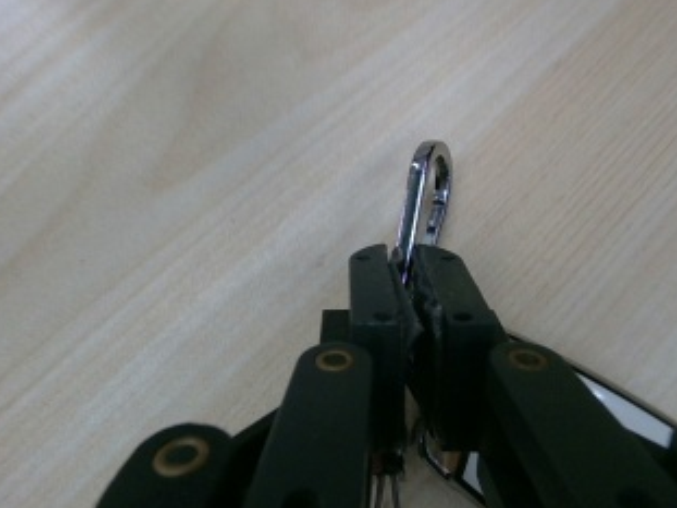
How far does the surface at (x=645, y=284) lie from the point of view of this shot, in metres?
0.121 metres
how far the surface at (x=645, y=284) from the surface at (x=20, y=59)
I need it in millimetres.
187 millimetres
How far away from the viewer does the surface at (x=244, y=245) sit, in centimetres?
12.8 centimetres
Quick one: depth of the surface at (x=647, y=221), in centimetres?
12.4 centimetres
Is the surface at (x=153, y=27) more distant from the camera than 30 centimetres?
no
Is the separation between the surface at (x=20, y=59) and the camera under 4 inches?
no
